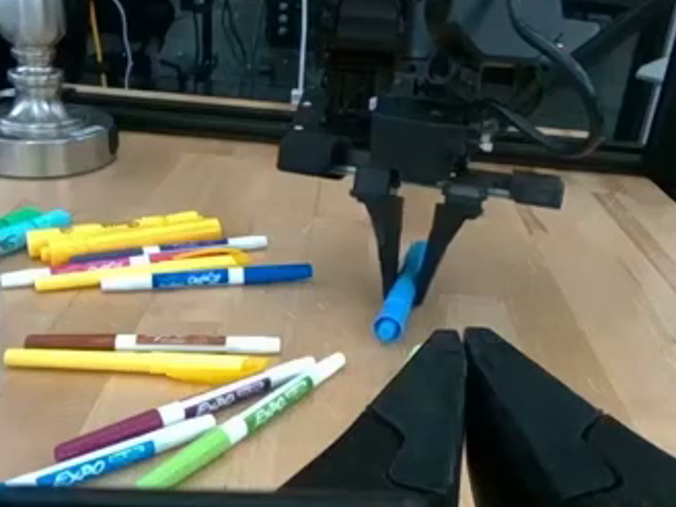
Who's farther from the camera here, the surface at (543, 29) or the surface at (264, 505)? surface at (543, 29)
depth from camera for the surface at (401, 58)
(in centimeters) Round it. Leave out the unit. 42
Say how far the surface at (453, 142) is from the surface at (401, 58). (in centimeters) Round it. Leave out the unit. 8
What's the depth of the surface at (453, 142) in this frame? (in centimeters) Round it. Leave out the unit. 38
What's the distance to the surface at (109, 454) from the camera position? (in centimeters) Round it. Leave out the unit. 31
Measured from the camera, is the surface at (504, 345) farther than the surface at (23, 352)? no
